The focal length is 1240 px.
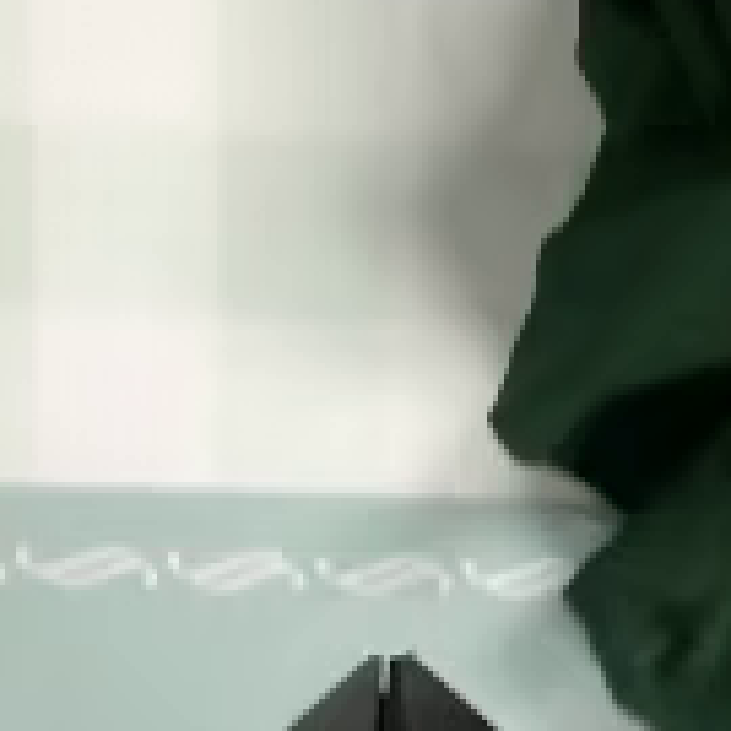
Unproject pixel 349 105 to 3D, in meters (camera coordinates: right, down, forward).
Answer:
(-0.004, -0.060, 0.292)

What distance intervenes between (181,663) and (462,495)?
82 mm

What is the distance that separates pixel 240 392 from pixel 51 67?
85 millimetres

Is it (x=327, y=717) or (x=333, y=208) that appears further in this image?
(x=333, y=208)

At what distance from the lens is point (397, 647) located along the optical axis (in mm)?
308

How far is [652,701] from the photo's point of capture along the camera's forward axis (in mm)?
307

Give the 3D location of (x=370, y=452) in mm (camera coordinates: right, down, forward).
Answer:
(1, 21, 303)

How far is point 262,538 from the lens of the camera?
30.4 cm

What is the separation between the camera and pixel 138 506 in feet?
0.988

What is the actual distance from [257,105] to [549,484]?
0.115 m

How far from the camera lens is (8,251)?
0.292 metres

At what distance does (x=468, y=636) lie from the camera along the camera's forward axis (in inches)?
12.16

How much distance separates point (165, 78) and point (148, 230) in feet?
0.113

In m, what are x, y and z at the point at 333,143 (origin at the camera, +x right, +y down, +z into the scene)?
(-0.008, -0.051, 0.293)

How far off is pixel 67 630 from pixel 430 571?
0.091 metres

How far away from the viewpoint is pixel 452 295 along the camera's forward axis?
299mm

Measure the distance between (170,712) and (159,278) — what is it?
4.26 inches

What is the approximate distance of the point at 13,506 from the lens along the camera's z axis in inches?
11.77

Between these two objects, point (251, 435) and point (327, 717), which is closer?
point (327, 717)

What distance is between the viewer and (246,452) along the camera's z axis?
0.301 meters

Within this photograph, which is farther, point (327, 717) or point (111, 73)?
point (111, 73)
